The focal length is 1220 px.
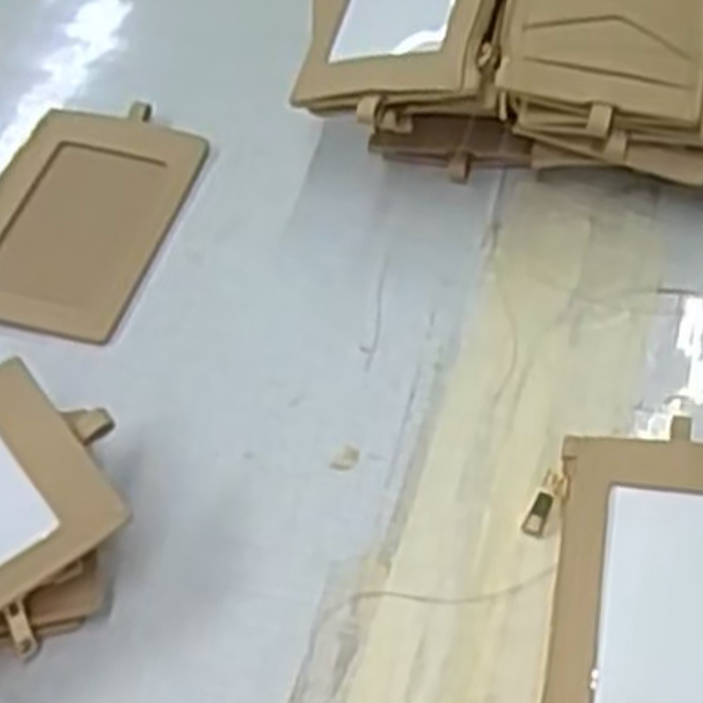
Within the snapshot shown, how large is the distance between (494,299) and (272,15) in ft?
0.65

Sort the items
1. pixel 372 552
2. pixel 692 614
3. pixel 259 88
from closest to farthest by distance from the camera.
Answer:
pixel 692 614 → pixel 372 552 → pixel 259 88

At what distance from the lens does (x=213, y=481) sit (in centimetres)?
42.3

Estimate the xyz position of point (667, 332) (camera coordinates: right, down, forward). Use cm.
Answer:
(11.4, -0.7, 43.5)

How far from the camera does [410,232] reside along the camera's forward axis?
48.3 centimetres

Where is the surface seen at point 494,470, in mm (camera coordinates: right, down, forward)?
(49, 41, 410)

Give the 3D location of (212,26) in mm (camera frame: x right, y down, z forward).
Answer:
(-63, -148, 575)

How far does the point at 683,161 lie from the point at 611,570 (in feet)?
0.54

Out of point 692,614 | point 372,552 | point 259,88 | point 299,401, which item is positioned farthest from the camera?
point 259,88

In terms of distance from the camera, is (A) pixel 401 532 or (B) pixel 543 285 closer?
(A) pixel 401 532

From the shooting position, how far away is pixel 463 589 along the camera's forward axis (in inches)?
15.14

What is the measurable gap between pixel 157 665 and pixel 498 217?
216 mm

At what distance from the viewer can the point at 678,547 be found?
0.38 metres

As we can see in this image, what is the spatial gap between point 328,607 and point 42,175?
23.2 cm

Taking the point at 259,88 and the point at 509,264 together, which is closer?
the point at 509,264

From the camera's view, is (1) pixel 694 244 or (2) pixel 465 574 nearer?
(2) pixel 465 574

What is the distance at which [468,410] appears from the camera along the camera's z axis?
428 mm

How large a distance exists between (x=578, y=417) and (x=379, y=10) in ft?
0.61

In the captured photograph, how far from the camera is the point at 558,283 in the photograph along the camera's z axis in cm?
45.7

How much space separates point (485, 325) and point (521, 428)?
4.9 centimetres

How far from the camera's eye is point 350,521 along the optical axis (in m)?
0.41

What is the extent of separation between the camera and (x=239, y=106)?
1.775ft

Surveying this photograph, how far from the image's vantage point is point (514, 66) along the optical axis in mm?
446
